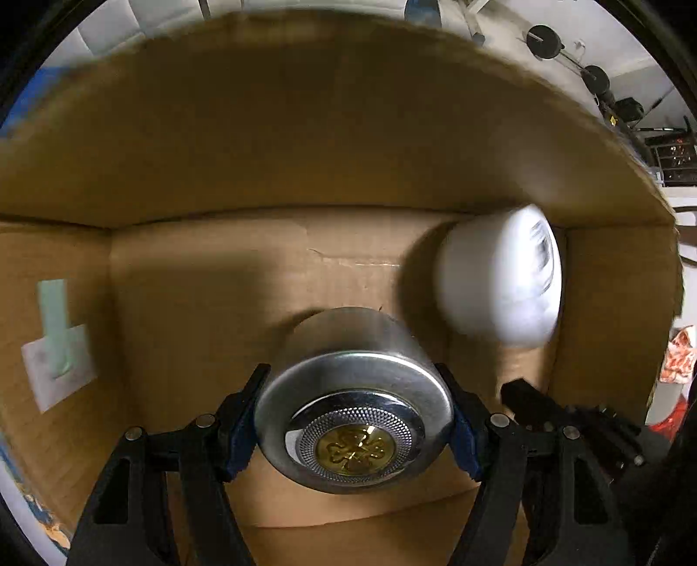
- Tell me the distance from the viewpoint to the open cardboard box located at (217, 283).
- About 12.5 centimeters.
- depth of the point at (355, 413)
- Depth: 7.6 centimeters.
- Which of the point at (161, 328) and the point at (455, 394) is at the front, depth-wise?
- the point at (455, 394)
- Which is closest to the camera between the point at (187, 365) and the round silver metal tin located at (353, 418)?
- Going with the round silver metal tin located at (353, 418).
